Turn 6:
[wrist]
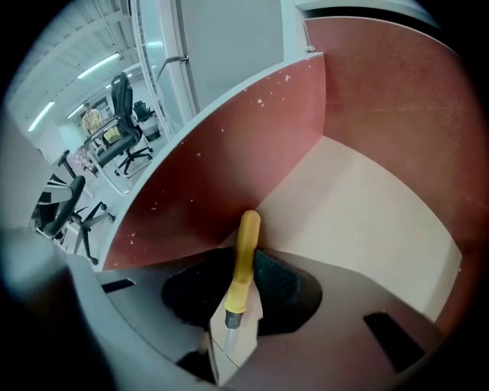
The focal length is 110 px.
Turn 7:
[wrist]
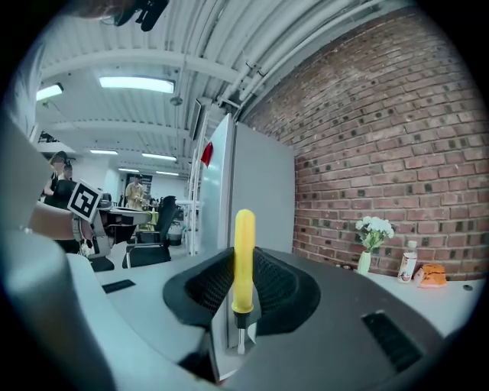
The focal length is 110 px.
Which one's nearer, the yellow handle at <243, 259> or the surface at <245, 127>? yellow handle at <243, 259>
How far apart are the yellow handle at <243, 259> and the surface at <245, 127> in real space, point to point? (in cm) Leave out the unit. 62.9
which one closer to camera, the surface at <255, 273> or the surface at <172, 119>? surface at <255, 273>
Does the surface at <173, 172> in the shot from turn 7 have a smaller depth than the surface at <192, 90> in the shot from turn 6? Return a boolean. False
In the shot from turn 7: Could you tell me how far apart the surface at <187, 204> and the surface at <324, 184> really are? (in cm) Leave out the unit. 141.9
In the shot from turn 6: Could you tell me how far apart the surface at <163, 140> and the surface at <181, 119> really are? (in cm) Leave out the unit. 215.5
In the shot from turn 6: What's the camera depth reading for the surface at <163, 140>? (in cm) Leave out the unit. 178.3
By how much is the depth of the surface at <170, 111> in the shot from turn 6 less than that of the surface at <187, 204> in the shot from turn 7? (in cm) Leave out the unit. 101.3
